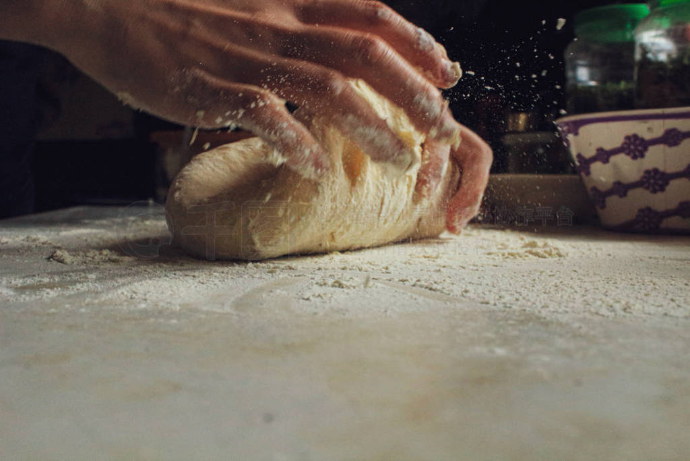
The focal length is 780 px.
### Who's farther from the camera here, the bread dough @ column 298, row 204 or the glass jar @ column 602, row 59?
glass jar

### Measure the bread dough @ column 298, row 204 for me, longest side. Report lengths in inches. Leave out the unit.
6.1

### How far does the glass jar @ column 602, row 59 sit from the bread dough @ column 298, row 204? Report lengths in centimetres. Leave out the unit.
33.4

